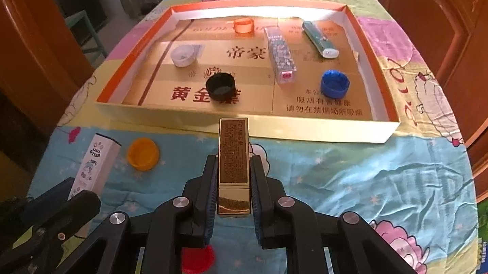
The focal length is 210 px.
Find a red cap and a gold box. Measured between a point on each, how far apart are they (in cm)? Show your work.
Red cap: at (198, 260), depth ~ 11.5 cm
Gold box: at (233, 163), depth ~ 11.3 cm
Gap in the image plane ~ 7.9 cm
Depth gap = 11.5 - 11.3 = 0.2 cm
Total distance = sqrt(gap in the image plane**2 + depth gap**2) = sqrt(7.9**2 + 0.2**2) = 7.9 cm
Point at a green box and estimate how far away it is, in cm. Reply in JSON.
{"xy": [320, 39], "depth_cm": 23.5}
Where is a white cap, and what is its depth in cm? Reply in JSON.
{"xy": [184, 55], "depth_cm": 24.7}
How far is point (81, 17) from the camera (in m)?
1.109
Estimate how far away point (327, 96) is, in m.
0.196
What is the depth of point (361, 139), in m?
0.156
